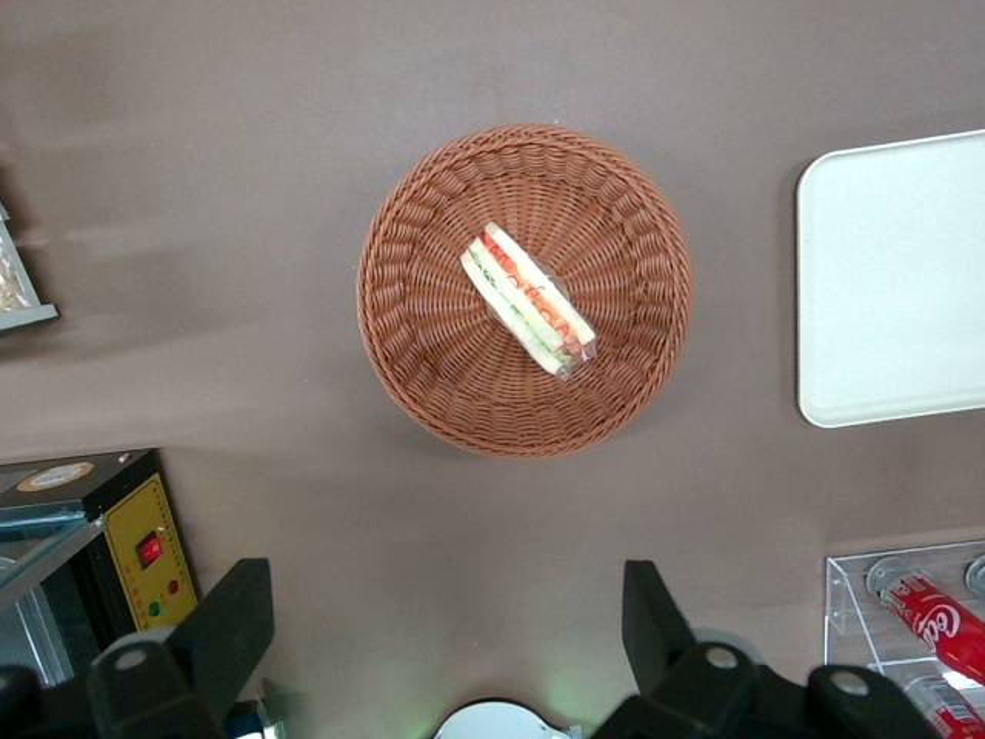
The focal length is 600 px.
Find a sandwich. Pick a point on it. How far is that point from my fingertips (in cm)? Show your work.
Where the fingertips would meet: pixel (452, 568), depth ≈ 16.3 cm
Sandwich: pixel (528, 300), depth ≈ 48.5 cm
Forward = object depth − fingertip depth = 48.5 − 16.3 = 32.2 cm
Right of the fingertips ≈ 3.8 cm
Down from the fingertips ≈ -11.4 cm
Total distance = √(forward² + right² + down²) = √(32.2² + 3.8² + (-11.4)²) = 34.4 cm
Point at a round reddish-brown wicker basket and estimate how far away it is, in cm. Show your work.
Pixel: (416, 353)
Opposite edges: (357, 290), (691, 290)
Span in the image = 691 − 357 = 334 px
Actual span ≈ 29.0 cm
Depth = focal length × actual span ÷ span in the image = 600 × 29.0 ÷ 334 = 52.1 cm
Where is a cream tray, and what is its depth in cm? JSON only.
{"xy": [908, 279], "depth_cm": 56.8}
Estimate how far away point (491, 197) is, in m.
0.538
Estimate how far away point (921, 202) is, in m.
0.549
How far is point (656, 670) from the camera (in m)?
0.116
